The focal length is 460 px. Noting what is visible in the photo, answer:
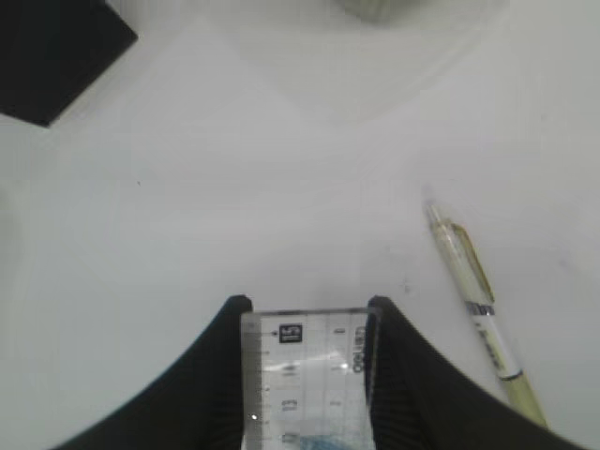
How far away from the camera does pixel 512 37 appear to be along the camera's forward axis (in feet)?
0.79

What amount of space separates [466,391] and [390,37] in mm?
207

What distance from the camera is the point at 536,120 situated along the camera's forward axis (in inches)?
9.43

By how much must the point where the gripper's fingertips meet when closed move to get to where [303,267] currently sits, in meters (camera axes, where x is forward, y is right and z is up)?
(0.125, -0.001, 0.001)

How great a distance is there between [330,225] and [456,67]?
0.10 metres

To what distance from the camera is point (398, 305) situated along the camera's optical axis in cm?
24.2

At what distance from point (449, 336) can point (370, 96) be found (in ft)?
0.43

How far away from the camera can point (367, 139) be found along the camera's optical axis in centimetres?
24.4

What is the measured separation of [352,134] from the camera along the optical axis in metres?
0.24

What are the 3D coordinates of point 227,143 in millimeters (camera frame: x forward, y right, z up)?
(248, -39, 35)

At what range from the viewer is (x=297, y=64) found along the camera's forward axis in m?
0.25

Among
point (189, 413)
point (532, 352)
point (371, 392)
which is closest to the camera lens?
point (189, 413)

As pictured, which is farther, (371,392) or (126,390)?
(126,390)

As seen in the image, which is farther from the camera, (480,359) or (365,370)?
(480,359)

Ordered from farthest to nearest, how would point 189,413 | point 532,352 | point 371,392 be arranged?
point 532,352 → point 371,392 → point 189,413

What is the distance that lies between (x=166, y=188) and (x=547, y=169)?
0.20 meters

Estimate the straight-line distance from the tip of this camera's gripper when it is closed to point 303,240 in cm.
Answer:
12.6

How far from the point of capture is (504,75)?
24.1 centimetres

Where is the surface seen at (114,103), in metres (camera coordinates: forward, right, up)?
(0.251, -0.100, 0.057)

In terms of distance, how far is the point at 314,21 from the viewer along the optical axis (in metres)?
0.25

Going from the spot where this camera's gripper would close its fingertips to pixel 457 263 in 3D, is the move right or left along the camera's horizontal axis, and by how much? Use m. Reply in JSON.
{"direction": "right", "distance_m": 0.077}

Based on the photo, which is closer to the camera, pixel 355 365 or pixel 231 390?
pixel 231 390

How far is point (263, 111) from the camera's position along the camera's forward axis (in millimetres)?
247

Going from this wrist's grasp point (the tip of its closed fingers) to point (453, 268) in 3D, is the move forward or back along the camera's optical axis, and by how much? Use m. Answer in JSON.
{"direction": "forward", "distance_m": 0.114}

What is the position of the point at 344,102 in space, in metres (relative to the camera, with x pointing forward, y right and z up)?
(0.245, 0.024, 0.057)
